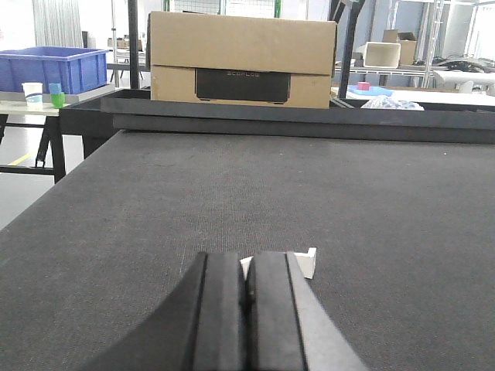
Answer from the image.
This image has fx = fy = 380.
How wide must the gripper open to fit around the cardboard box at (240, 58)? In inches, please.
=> 8.2
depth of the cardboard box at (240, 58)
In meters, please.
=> 0.931
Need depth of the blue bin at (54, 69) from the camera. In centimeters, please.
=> 141.6
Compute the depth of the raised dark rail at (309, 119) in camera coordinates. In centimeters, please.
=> 95.2
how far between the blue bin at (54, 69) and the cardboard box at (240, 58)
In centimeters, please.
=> 84.2
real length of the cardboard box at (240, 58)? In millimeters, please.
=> 451
